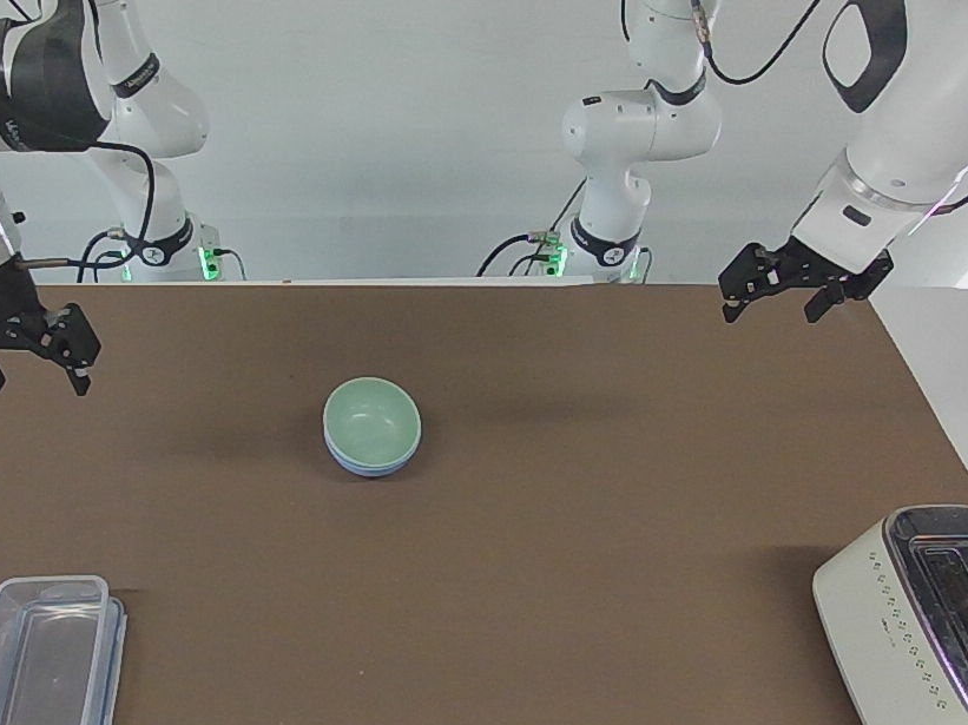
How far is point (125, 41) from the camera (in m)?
1.009
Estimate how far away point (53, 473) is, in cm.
101.6
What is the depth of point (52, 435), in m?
1.051
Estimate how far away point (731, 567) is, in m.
0.950
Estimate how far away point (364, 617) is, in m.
0.905
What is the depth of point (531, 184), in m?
1.848
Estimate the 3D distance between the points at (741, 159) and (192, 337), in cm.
145.9
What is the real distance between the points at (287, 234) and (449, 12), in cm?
69.0
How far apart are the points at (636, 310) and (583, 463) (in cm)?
33.1
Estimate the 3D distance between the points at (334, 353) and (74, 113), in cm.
61.1
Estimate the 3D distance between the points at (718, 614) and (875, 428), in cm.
43.5
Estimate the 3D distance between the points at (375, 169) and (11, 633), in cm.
134.5
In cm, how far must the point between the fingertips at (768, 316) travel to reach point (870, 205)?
20.9
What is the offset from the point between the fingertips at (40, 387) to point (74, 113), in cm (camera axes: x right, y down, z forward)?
10.5, -21.4, -16.2
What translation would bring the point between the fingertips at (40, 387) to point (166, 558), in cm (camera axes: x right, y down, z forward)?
7.3, 21.3, 19.4
